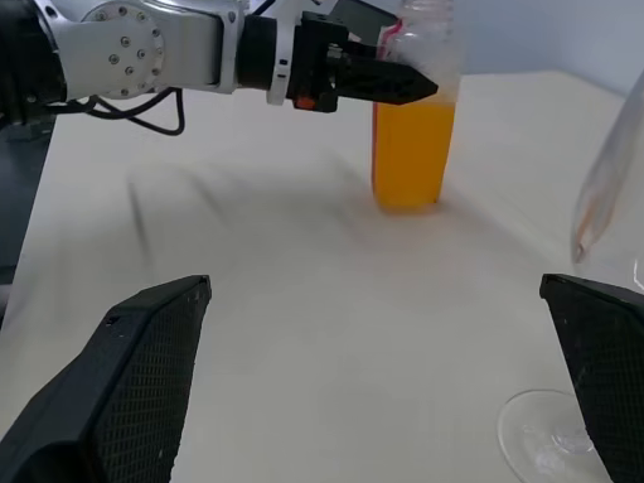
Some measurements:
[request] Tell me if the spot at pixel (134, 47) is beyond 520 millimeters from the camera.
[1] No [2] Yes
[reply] [1]
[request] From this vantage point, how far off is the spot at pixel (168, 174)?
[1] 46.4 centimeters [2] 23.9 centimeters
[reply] [1]
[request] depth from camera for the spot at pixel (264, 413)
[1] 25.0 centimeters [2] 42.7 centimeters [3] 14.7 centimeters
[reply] [1]
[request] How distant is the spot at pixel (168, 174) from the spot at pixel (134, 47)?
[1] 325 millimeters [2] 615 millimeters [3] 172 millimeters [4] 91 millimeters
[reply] [3]
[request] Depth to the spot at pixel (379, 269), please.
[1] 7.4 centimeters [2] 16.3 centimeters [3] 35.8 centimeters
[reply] [3]
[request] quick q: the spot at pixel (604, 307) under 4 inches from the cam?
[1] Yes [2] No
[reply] [1]
